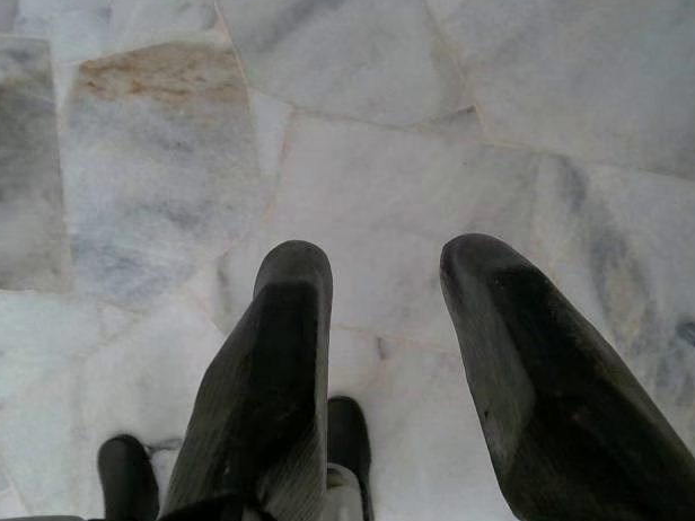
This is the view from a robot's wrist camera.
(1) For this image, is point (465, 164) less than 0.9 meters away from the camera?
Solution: yes
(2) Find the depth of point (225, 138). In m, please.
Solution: 0.693 meters.
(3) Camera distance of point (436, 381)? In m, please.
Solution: Approximately 0.634 meters.
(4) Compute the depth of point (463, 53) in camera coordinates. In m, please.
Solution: 0.697 meters.
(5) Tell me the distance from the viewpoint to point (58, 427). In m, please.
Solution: The depth is 0.654 meters.
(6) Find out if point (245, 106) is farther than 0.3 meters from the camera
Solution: yes
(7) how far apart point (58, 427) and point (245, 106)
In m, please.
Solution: Roughly 0.547 meters.
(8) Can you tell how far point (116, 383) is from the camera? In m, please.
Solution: The camera is 0.657 meters from point (116, 383).
